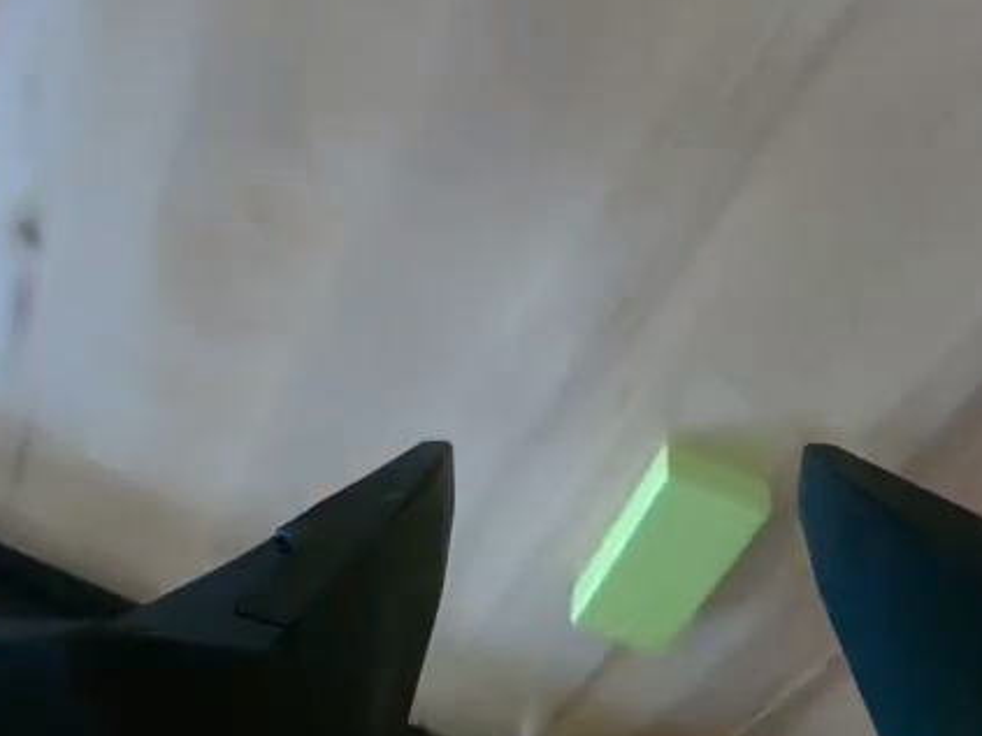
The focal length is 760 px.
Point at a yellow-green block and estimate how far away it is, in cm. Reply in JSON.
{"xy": [692, 516], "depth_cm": 19.7}
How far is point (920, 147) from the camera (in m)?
0.15
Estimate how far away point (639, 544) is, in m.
0.20
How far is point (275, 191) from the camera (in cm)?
16.3
